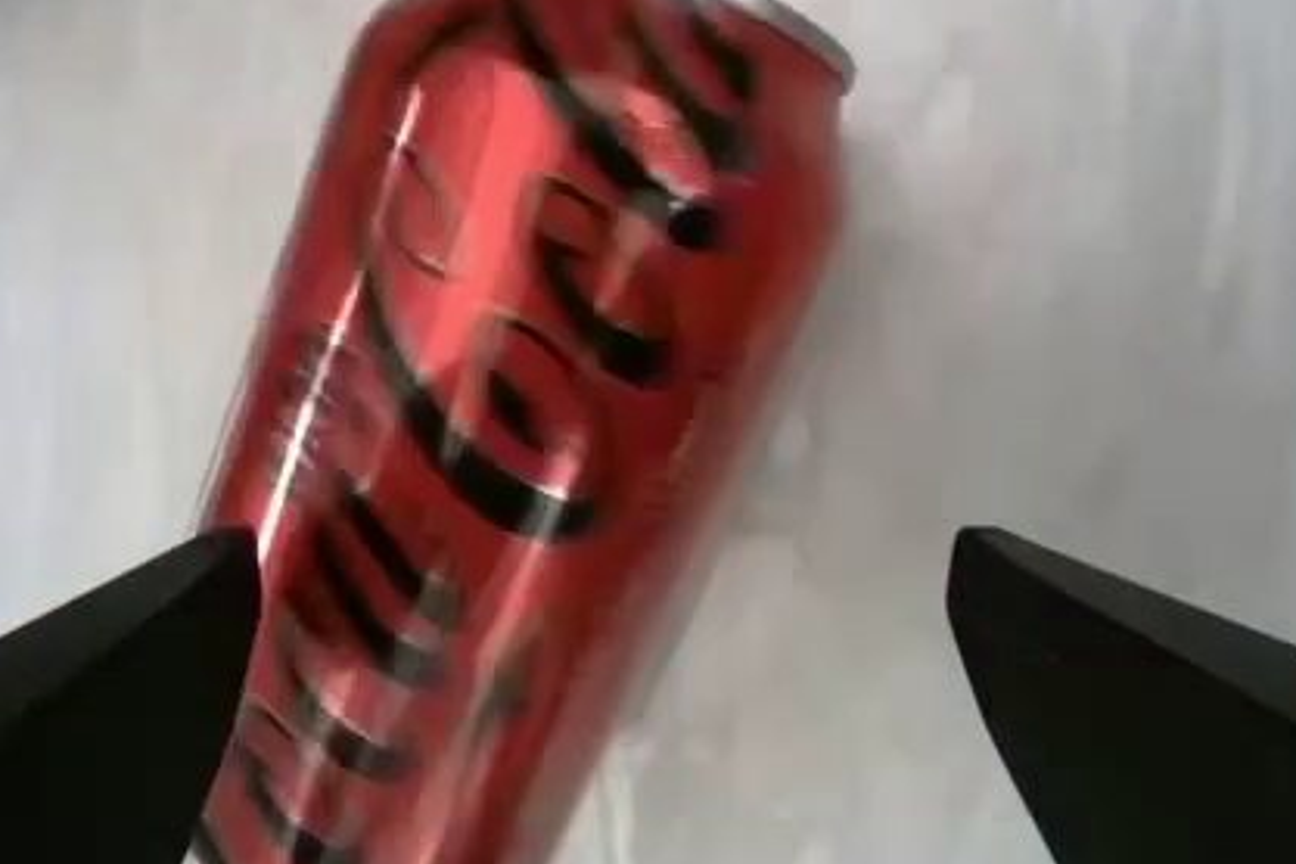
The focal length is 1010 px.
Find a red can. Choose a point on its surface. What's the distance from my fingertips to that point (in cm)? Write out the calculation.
Where the fingertips would meet: at (596, 567), depth ~ 11.0 cm
Red can: at (511, 430), depth ~ 10.7 cm
Ahead = object depth - fingertip depth = 10.7 - 11.0 = -0.3 cm
Right of the fingertips ~ -0.9 cm
Down from the fingertips ~ -1.5 cm
Distance = sqrt(ahead**2 + right**2 + down**2) = sqrt((-0.3)**2 + (-0.9)**2 + (-1.5)**2) = 1.8 cm
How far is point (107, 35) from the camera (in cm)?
19.6
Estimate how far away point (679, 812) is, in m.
0.166
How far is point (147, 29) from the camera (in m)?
0.192
